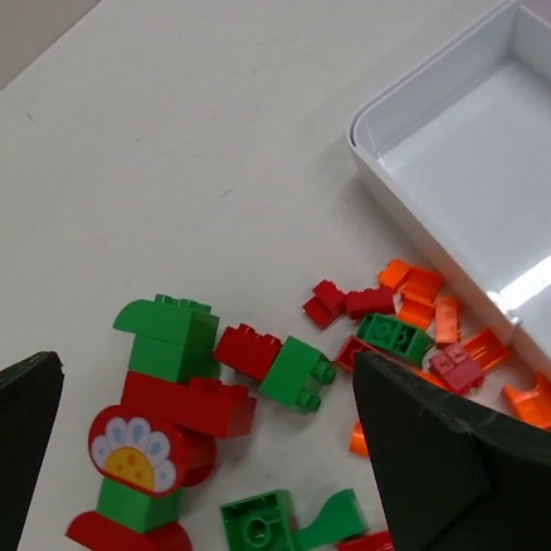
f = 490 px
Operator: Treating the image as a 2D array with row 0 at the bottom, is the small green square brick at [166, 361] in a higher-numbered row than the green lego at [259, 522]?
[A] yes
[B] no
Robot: A
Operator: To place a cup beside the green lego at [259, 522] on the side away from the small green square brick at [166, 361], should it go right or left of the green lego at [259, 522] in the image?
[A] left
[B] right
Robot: B
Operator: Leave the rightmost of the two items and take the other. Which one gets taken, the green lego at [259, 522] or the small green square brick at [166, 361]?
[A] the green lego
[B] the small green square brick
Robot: B
